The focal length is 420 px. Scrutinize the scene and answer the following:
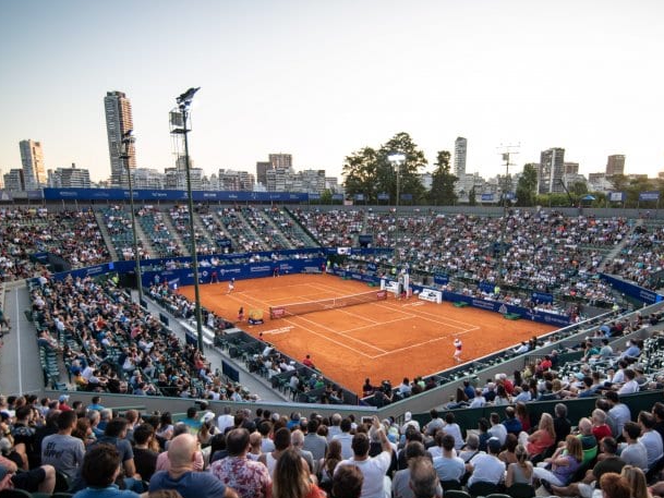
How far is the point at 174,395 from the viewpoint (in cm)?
1526

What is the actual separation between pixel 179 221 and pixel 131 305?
27.7 metres

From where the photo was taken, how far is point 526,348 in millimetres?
18958

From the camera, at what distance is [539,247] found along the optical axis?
39.5 meters

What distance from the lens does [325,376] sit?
19.5 m

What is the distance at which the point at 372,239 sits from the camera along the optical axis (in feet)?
180

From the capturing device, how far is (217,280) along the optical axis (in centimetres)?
4476

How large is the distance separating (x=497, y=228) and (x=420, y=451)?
45.2 m

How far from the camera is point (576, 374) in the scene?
12.5 m

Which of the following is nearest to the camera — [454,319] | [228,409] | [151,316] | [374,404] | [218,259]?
[228,409]

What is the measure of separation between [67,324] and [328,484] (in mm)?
17225

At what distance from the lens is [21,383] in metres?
13.7

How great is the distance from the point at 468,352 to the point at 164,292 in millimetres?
22913

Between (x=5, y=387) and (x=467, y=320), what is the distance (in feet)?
85.1

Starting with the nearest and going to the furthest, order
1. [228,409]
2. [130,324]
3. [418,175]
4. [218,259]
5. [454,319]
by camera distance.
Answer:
[228,409], [130,324], [454,319], [218,259], [418,175]

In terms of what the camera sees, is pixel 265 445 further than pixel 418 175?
No

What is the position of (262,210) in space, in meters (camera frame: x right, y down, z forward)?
(-9.76, -5.47, 60.56)

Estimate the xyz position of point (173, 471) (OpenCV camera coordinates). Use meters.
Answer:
(-1.26, 1.79, 3.49)

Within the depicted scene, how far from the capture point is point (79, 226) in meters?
45.0

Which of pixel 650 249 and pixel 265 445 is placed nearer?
pixel 265 445

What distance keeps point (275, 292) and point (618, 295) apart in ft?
93.2

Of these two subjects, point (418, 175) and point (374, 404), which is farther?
point (418, 175)

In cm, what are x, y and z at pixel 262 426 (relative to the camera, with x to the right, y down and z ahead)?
(-124, 322, 772)
